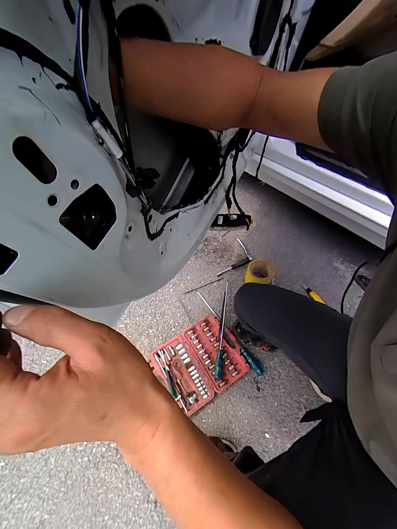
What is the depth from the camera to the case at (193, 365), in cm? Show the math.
Edge pixels: (165, 387), (233, 335)
True size parallel to the image plane ≈ 32.4 cm
Size in the image = √((233 − 165)² + (387 − 335)²) = 86 px
Focal length ≈ 210 px
Distance from the camera = focal length × true size / size in the image = 210 × 32.4 / 86 = 79.1 cm
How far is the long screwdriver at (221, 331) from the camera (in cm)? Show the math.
Edge pixels: (226, 284), (221, 379)
True size parallel to the image plane ≈ 38.3 cm
Size in the image = √((226 − 221)² + (379 − 284)²) = 95 px
Distance from the camera = focal length × true size / size in the image = 210 × 38.3 / 95 = 84.7 cm
